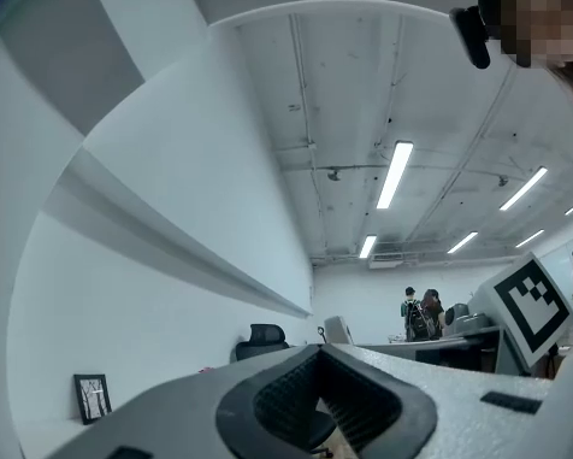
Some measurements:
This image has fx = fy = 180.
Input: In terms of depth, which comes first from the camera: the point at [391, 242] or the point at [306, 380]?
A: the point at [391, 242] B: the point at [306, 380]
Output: B
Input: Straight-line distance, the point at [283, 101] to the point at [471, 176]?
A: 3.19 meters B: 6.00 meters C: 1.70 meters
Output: A
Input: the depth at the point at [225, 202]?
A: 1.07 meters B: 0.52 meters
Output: A
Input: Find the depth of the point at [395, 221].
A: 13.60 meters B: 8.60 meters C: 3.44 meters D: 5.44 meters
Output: C
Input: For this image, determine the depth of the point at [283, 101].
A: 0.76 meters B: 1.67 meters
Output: B
